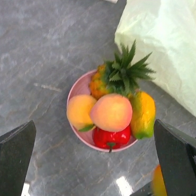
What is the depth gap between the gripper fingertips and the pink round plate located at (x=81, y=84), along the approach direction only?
The pink round plate located at (x=81, y=84): 26.7 cm.
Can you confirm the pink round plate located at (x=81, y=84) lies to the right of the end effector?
nope
